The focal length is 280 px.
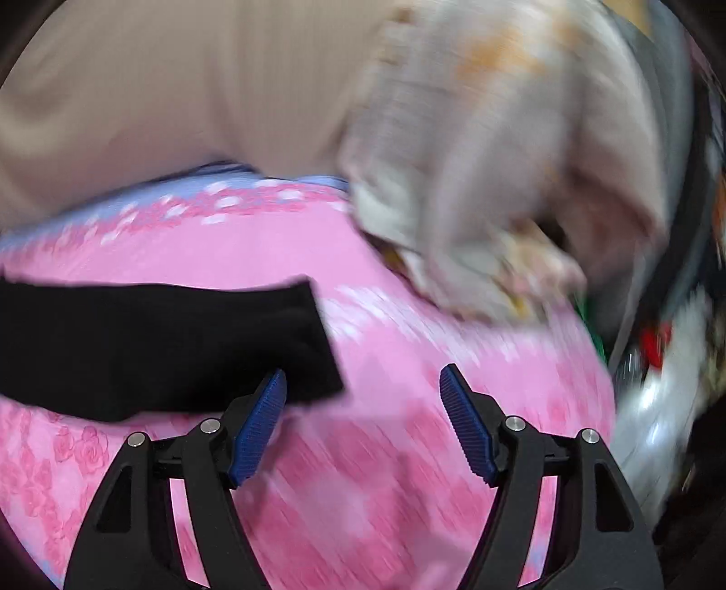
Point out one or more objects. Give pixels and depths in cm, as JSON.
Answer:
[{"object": "crumpled pale cloth", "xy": [490, 172], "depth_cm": 21.9}]

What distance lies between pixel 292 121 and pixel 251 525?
48.1 cm

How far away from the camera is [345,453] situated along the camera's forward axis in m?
0.16

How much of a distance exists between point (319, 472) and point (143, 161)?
0.54 metres

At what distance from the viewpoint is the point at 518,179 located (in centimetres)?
22.1

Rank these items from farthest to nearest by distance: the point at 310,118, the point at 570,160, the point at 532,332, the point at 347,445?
the point at 310,118 → the point at 532,332 → the point at 570,160 → the point at 347,445

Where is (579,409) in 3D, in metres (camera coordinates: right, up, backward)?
(0.242, -0.127, -0.227)

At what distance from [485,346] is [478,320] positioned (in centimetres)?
3.4

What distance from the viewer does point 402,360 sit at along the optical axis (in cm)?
22.3

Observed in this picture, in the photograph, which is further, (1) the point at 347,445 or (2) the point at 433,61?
(2) the point at 433,61

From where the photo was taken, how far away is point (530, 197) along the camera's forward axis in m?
0.24

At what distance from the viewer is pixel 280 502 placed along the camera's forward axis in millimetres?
125

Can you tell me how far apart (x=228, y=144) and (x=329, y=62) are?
0.22 m

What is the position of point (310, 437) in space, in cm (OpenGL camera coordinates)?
(-3.3, -9.0, -16.2)

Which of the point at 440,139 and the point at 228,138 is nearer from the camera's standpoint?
the point at 440,139

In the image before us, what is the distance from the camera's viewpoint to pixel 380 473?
0.486 feet

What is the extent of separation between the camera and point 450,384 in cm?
10.6

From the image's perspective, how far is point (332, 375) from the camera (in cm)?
19.1
